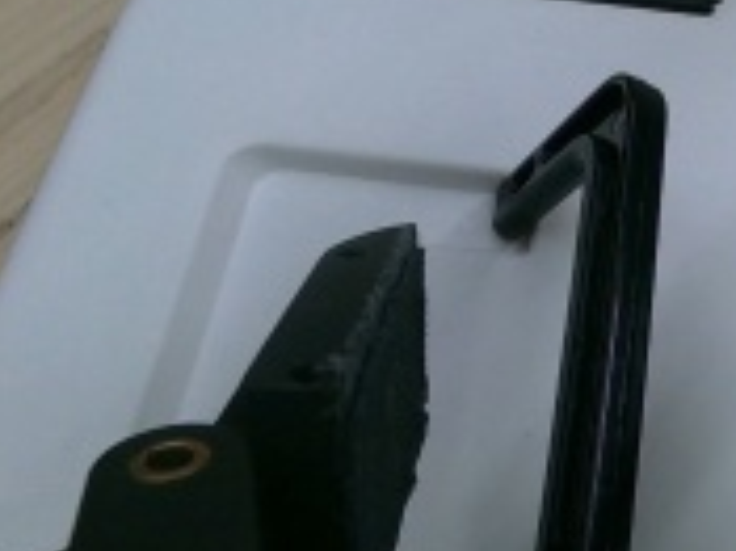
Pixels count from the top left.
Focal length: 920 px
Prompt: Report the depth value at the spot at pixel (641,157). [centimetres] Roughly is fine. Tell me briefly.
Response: The spot at pixel (641,157) sits 12 centimetres from the camera.

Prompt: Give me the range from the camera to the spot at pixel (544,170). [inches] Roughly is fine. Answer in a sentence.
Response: Looking through the camera, the spot at pixel (544,170) is about 6 inches away.

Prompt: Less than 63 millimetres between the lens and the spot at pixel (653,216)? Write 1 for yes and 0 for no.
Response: 0

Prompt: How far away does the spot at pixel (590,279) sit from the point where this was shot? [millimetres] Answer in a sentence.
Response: Looking through the camera, the spot at pixel (590,279) is about 115 millimetres away.

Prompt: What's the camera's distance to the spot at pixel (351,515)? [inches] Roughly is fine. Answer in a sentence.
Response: Measured from the camera, the spot at pixel (351,515) is 3 inches away.

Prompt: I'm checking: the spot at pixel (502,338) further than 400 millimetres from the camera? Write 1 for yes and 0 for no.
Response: 0

